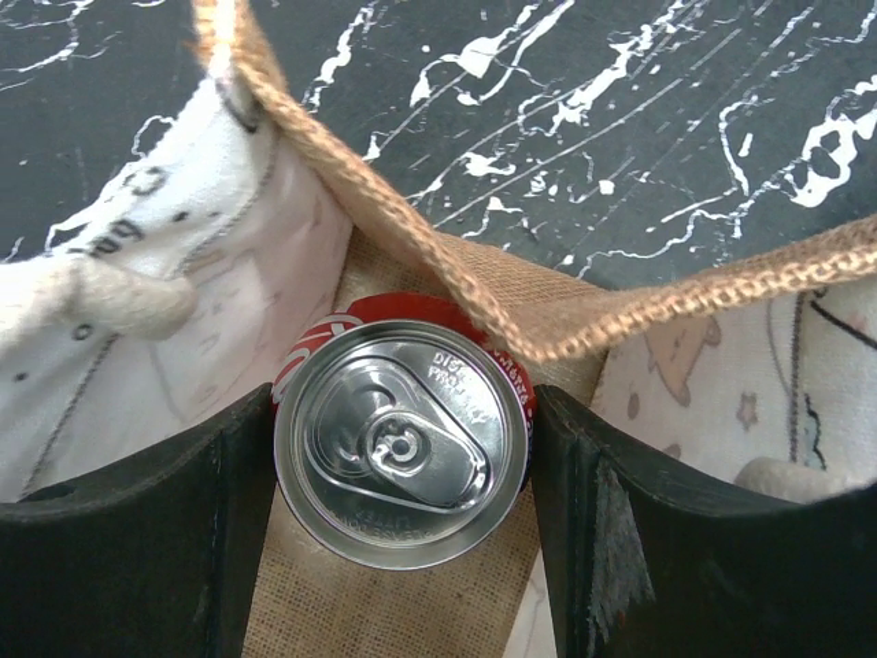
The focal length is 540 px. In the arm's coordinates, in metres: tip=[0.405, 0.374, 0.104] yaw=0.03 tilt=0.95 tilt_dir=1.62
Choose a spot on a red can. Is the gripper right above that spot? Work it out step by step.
Red can: at (402, 442)
Where the gripper would land: (410, 394)
Error right in the image ~ 0.001 m
Error up in the image ~ -0.008 m
Image right, in the arm's axes = (cos(yaw), sin(yaw)) = (cos(0.03), sin(0.03)) = (1.000, 0.030)
Image up, in the arm's axes = (-sin(yaw), cos(yaw)) = (-0.030, 1.000)
Move = error right * image right + error up * image up = 0.001 * (1.000, 0.030) + (-0.008) * (-0.030, 1.000) = (0.001, -0.008) m
Goal = tip + move = (0.405, 0.374) + (0.001, -0.008) = (0.406, 0.366) m
Length of the move = sqrt(0.001**2 + (-0.008)**2) = 0.008 m
Lined up (within 0.02 m)? 0.008 < 0.02, so yes
